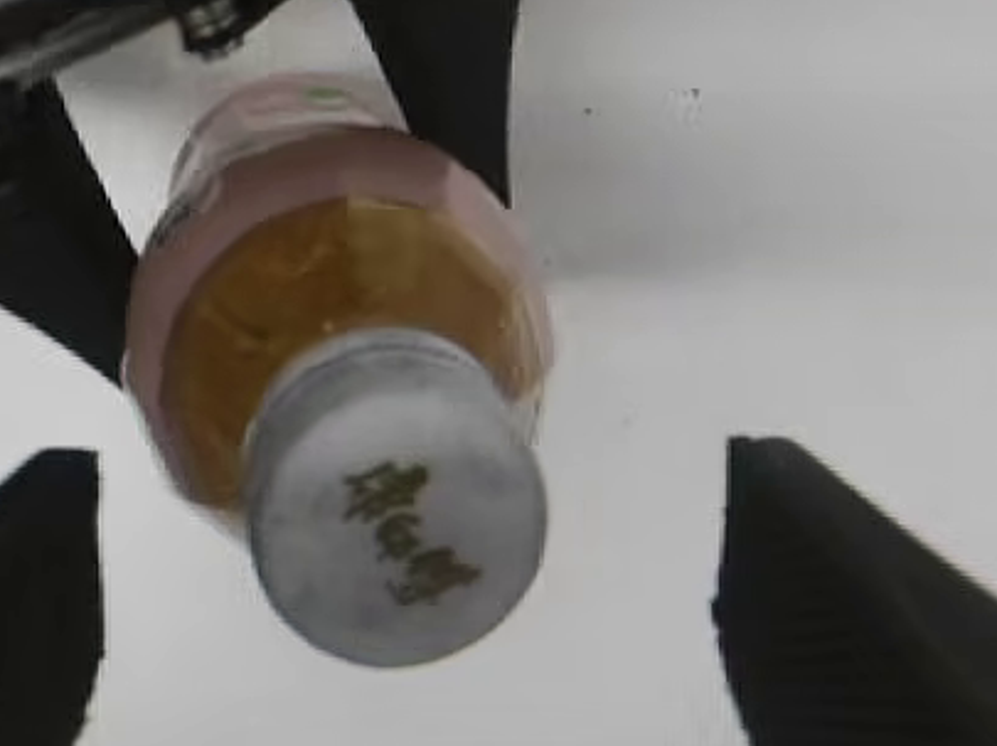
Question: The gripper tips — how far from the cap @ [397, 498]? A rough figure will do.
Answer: 1 cm.

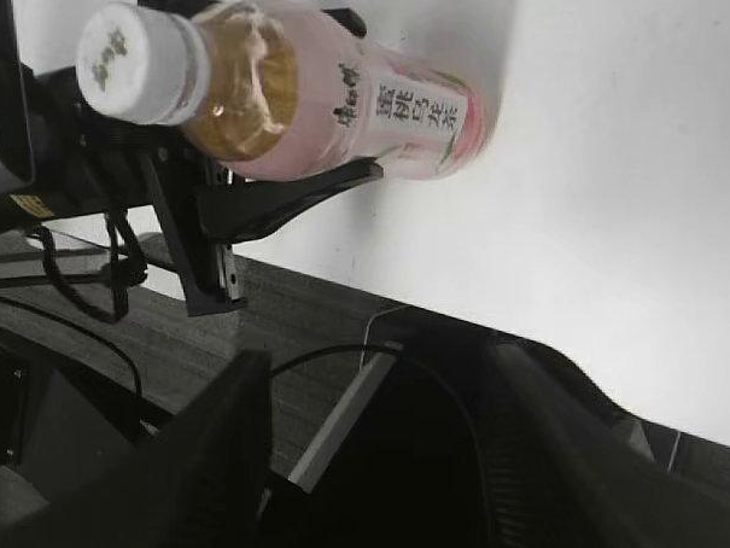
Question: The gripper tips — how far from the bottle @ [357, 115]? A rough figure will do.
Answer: 11 cm.

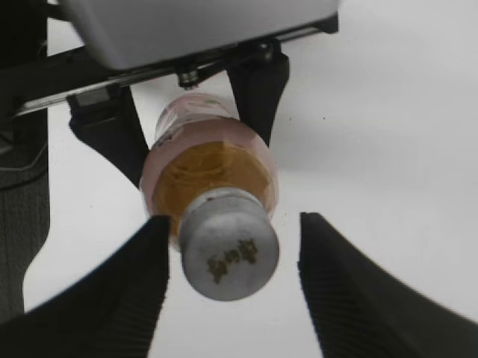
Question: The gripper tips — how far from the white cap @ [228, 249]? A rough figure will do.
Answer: 2 cm.

